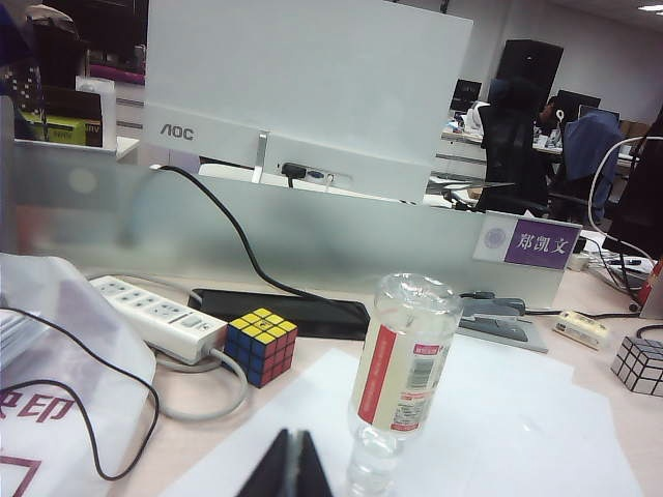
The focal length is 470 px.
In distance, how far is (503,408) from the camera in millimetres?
569

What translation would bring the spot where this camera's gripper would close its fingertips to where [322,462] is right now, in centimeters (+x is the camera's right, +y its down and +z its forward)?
(-0.7, 16.0, 34.4)

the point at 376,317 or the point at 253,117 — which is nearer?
the point at 376,317

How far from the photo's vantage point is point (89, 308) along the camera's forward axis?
0.49m

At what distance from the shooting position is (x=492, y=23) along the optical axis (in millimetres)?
5818

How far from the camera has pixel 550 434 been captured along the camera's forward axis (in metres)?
0.54

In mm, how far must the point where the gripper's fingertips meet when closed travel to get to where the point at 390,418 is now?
279

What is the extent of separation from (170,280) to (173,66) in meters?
0.38

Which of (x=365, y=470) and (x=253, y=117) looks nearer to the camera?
(x=365, y=470)

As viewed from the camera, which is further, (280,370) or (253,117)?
(253,117)

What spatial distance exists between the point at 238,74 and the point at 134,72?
333.6 centimetres

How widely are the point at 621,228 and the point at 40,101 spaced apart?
1160mm

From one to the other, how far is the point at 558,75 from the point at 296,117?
6.07 meters

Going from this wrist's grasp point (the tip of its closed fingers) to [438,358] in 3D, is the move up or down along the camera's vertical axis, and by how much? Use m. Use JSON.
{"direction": "down", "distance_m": 0.041}

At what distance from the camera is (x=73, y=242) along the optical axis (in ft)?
2.22

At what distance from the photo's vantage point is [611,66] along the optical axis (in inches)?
224.72

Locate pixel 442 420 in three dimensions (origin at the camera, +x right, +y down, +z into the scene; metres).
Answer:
(0.114, 0.191, 0.526)

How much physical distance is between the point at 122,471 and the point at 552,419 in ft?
1.53

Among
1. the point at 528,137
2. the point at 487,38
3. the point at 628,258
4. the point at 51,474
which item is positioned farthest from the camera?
the point at 487,38

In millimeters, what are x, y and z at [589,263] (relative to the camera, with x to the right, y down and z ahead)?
(605, 34, 1145)

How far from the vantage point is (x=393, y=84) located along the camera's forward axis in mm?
809

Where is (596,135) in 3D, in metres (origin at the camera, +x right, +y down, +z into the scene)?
(1.689, -0.757, 3.123)

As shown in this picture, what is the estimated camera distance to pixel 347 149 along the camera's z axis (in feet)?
2.77

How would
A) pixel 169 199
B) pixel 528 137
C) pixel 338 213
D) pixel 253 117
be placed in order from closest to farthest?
pixel 169 199 → pixel 338 213 → pixel 253 117 → pixel 528 137

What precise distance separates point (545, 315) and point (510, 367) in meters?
0.23

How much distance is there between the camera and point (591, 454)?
0.52 meters

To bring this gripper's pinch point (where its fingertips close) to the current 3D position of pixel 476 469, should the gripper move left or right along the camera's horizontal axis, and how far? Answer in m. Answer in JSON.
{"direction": "right", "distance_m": 0.144}
